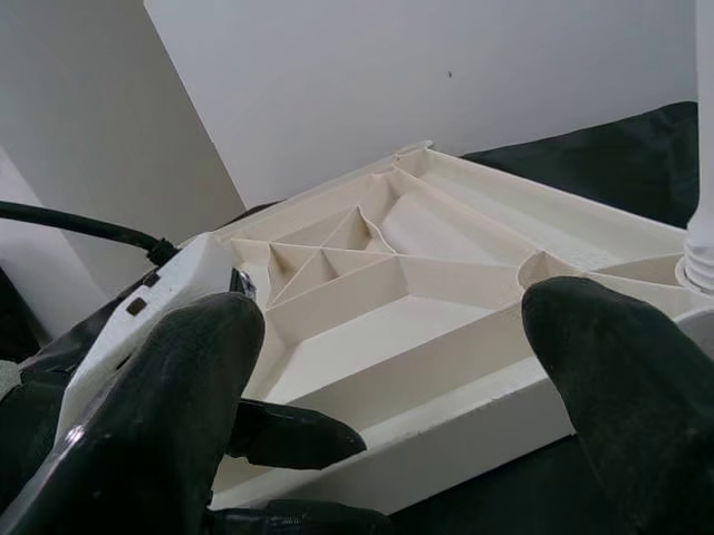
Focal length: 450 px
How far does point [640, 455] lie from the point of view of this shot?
roughly 0.065 metres
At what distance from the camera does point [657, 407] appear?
roughly 0.062 metres
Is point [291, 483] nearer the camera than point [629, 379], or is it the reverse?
point [629, 379]
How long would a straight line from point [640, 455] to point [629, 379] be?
roughly 0.011 metres
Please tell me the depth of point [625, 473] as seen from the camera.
roughly 0.068 metres
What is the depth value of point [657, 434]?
roughly 0.062 metres
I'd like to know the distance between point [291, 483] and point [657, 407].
roughly 0.134 metres
